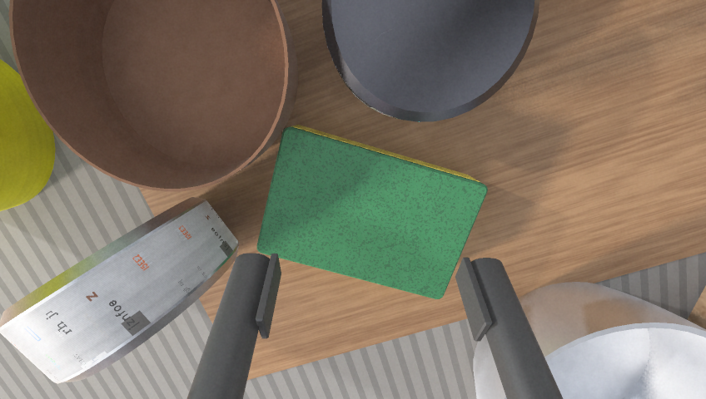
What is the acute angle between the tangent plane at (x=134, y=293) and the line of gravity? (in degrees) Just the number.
50
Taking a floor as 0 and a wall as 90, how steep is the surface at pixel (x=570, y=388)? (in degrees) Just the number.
0
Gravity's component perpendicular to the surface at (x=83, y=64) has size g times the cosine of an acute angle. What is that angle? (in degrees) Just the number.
84
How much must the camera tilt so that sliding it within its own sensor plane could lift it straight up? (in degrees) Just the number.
74
